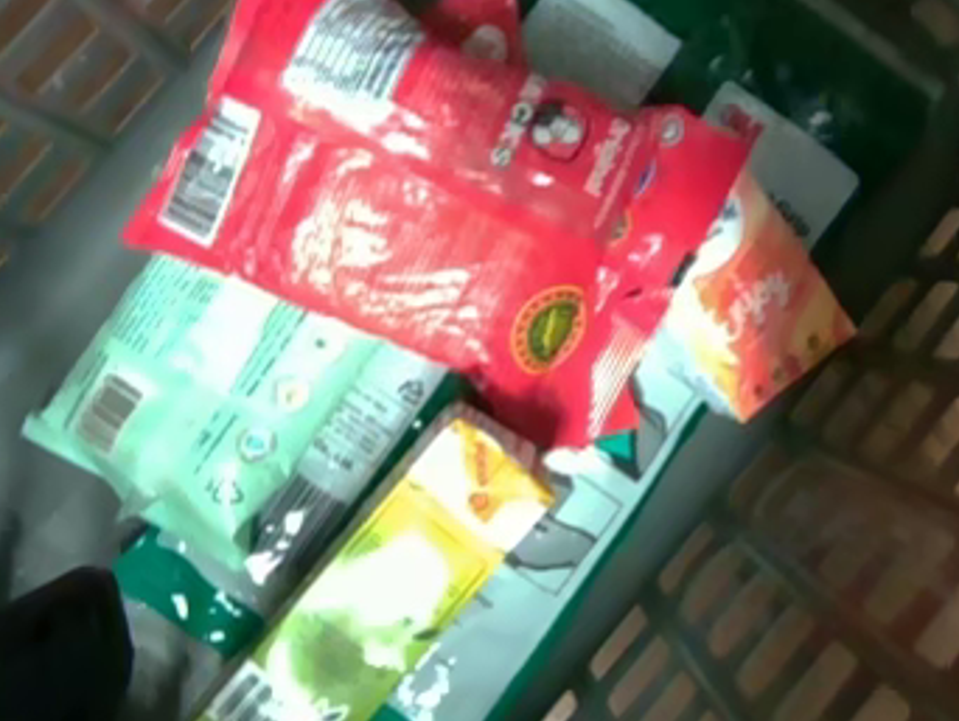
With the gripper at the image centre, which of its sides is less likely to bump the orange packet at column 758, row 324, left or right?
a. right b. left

b. left

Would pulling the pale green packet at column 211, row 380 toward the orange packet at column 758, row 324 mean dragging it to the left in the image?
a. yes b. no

b. no

